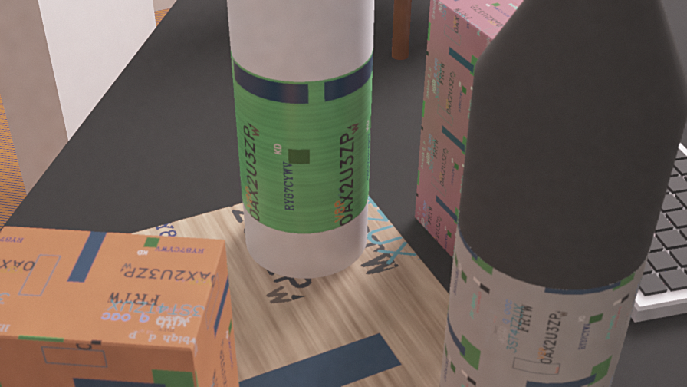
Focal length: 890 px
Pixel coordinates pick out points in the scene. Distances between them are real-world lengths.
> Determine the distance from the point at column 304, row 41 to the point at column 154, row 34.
0.44 m.
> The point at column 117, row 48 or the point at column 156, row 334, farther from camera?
The point at column 117, row 48.
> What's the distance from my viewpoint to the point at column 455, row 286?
0.43 m.
